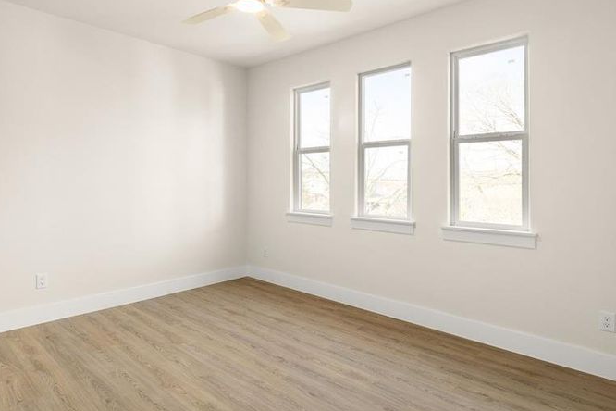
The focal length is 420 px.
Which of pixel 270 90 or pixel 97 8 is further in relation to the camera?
pixel 270 90

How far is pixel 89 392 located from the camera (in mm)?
2506

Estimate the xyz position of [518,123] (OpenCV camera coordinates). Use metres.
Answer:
(1.61, -0.64, 3.32)

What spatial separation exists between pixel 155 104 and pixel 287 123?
5.00ft

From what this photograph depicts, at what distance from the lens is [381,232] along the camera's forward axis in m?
4.12

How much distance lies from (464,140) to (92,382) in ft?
10.8

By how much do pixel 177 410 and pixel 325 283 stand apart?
2.45 meters

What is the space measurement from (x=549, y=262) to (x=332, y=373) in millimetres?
1734

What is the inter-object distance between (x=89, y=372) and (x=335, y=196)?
2769 millimetres

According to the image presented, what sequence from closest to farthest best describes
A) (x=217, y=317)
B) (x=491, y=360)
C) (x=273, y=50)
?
(x=491, y=360), (x=217, y=317), (x=273, y=50)

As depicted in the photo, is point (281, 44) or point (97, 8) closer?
point (97, 8)

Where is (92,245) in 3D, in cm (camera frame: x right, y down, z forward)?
(-210, 39, 397)

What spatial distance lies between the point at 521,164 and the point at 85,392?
3400 millimetres

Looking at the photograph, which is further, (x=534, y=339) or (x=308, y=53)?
(x=308, y=53)

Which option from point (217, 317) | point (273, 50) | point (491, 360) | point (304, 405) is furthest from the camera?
point (273, 50)

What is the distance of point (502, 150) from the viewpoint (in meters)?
3.41

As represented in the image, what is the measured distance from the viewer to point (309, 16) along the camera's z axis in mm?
3688

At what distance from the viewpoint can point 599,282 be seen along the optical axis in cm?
297

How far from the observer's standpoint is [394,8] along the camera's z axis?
358 centimetres

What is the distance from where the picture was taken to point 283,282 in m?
5.07

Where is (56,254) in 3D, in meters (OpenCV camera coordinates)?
(-2.30, 0.44, 3.71)

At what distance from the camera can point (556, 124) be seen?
3080mm

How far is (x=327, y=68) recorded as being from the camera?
4.51 meters
